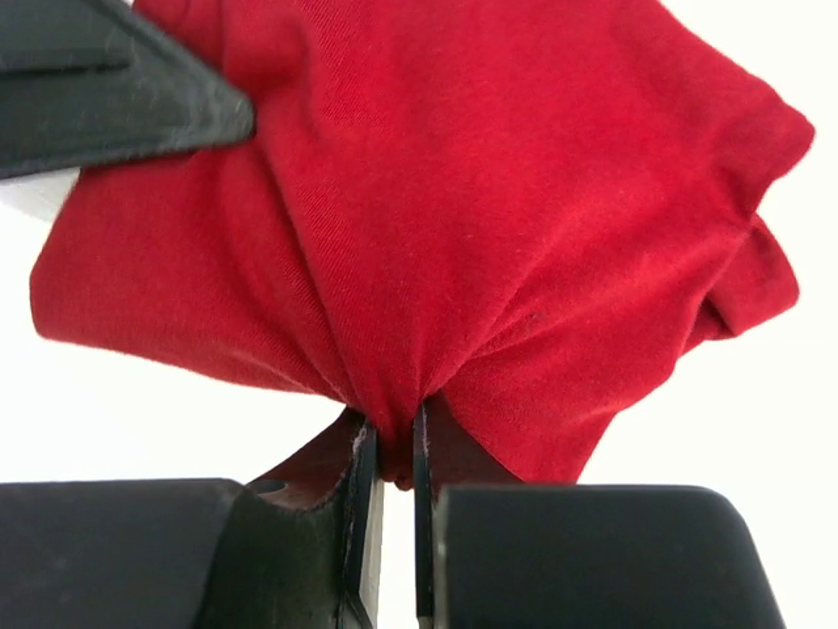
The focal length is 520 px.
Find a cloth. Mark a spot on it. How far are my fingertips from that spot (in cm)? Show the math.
Where the fingertips would meet: at (403, 385), depth ≈ 14.9 cm
Cloth: at (487, 202), depth ≈ 14.1 cm
Ahead = object depth − fingertip depth = 14.1 − 14.9 = -0.8 cm
Right of the fingertips ≈ 2.3 cm
Down from the fingertips ≈ -5.1 cm
Distance = √(ahead² + right² + down²) = √((-0.8)² + 2.3² + (-5.1)²) = 5.7 cm
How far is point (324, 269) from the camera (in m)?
0.13
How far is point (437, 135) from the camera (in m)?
0.14
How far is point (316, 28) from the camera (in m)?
0.14
